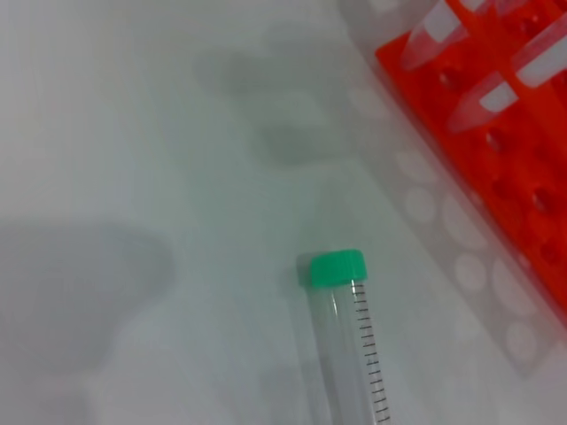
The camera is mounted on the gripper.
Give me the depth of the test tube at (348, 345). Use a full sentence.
The distance between the lens and the test tube at (348, 345) is 0.190 metres.
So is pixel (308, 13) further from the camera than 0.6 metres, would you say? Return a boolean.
False
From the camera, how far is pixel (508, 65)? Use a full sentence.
The distance from the camera to pixel (508, 65) comes out to 0.200 metres.
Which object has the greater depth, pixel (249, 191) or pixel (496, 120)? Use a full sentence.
Of pixel (249, 191) and pixel (496, 120), the camera is farther from pixel (496, 120).
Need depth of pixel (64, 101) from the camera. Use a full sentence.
The distance from the camera to pixel (64, 101) comes out to 0.185 metres.
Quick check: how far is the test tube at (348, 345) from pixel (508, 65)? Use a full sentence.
A string stretched from the test tube at (348, 345) to pixel (508, 65) would measure 0.118 metres.
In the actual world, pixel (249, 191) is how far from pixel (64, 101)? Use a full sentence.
A string stretched from pixel (249, 191) to pixel (64, 101) would measure 0.070 metres.
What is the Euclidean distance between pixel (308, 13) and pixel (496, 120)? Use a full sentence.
The segment joining pixel (308, 13) and pixel (496, 120) has a length of 0.100 metres.
